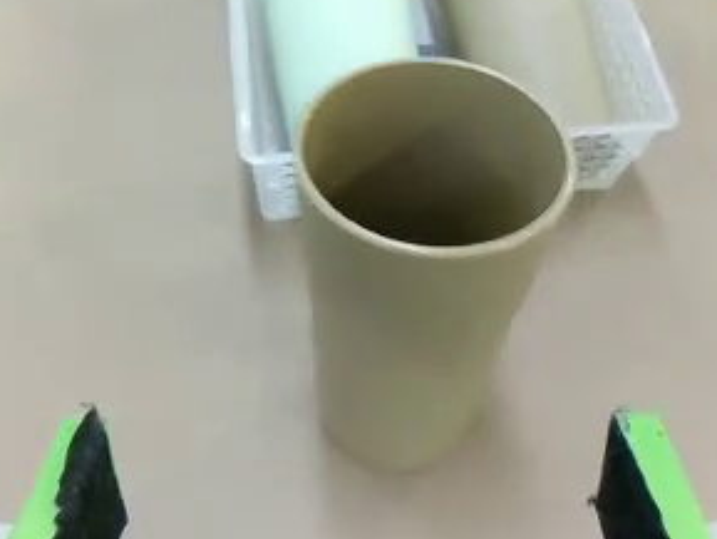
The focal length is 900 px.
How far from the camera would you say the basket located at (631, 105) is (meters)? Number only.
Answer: 0.439
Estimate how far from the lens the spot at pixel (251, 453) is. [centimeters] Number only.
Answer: 37.6
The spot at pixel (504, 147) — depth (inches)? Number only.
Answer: 11.9
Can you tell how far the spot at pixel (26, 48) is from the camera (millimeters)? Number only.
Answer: 540
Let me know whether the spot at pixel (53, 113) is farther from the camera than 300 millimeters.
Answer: Yep
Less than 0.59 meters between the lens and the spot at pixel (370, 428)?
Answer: Yep
